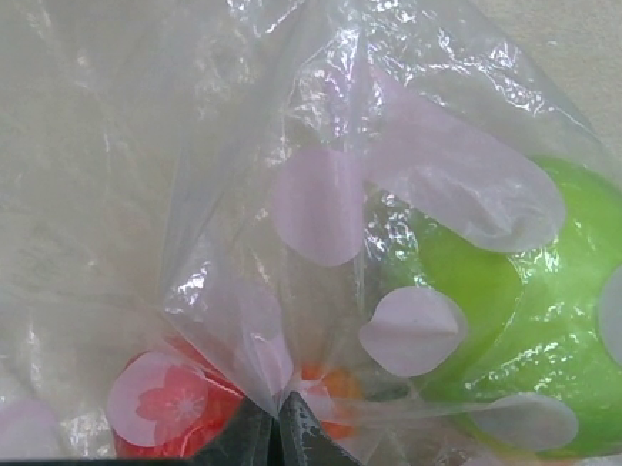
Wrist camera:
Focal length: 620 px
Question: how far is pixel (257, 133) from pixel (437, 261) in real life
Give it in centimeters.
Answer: 7 cm

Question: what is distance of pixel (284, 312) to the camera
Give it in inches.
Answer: 6 in

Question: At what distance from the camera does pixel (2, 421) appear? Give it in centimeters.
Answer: 19 cm

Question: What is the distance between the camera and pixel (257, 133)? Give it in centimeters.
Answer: 18 cm

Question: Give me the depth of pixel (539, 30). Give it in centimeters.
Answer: 21 cm

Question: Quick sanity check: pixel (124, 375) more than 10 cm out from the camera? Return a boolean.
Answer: True

